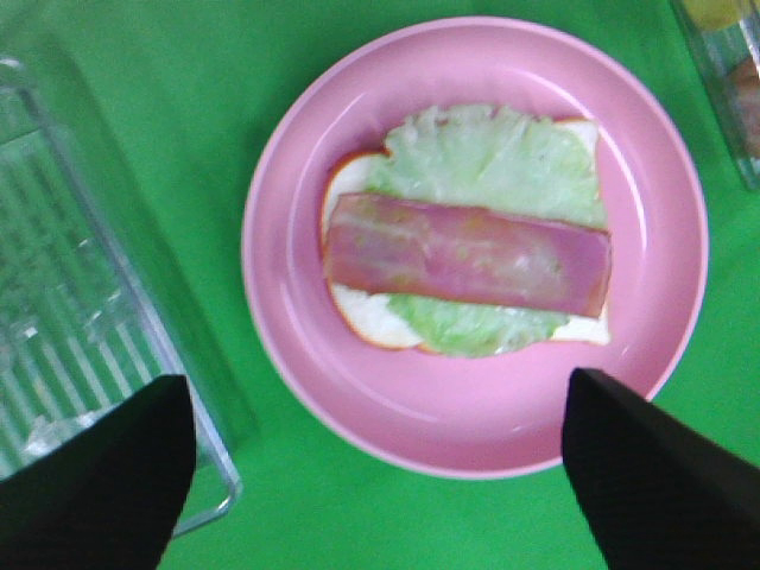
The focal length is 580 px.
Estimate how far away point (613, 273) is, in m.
0.289
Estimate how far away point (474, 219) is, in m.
0.257
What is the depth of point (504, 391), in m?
0.293
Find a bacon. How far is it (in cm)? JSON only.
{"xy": [388, 244], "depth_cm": 25.5}
